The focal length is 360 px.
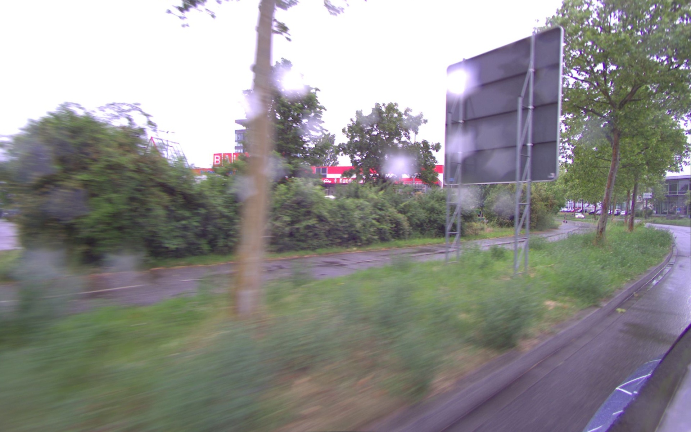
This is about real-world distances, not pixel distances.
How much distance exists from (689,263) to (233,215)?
14.4m

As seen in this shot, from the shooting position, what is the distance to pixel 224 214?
10.4m

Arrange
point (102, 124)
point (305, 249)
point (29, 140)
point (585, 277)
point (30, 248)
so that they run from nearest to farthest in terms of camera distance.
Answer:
point (585, 277) → point (29, 140) → point (30, 248) → point (102, 124) → point (305, 249)

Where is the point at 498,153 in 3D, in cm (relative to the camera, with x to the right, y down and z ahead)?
(374, -134, 849)

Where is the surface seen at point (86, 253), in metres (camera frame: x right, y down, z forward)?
(-5.99, 0.96, 8.41)

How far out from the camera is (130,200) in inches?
351

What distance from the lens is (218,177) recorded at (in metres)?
11.4

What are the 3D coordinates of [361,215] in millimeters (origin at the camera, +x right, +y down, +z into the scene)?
(817, 153, 14253)

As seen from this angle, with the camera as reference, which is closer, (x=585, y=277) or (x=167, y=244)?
(x=585, y=277)

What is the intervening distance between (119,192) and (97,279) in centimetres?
203

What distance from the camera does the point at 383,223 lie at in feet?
49.9

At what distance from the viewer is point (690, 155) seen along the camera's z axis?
24944 millimetres

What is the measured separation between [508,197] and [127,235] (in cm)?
2655

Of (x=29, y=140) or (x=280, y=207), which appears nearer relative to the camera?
(x=29, y=140)

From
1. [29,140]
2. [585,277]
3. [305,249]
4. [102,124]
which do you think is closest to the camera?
[585,277]

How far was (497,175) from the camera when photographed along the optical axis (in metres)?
8.48

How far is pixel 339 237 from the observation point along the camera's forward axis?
528 inches

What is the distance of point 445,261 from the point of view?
9.41m

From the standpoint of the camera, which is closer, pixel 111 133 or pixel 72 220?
pixel 72 220

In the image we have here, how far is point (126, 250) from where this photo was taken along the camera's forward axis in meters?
8.44

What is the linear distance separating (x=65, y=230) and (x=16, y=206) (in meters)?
1.17

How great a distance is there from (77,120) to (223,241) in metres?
4.52

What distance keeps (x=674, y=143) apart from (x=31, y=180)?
35.0 metres
